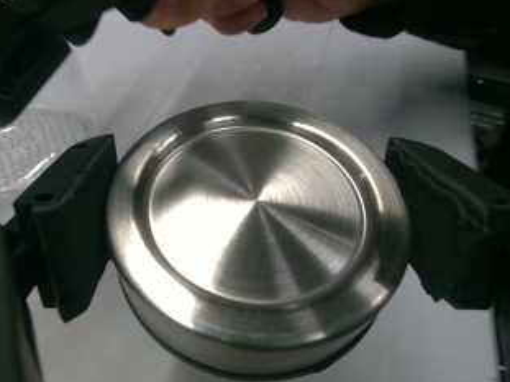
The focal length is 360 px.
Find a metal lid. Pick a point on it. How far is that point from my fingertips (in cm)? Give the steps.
Where the fingertips would meet: pixel (243, 176), depth ≈ 10.8 cm
Metal lid: pixel (258, 225), depth ≈ 7.8 cm
Ahead = object depth − fingertip depth = 7.8 − 10.8 = -3.0 cm
Right of the fingertips ≈ 0.2 cm
Down from the fingertips ≈ 1.2 cm
Distance = √(ahead² + right² + down²) = √((-3.0)² + 0.2² + 1.2²) = 3.2 cm
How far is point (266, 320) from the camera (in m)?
0.07
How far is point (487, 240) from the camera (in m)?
0.07
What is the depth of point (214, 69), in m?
0.26
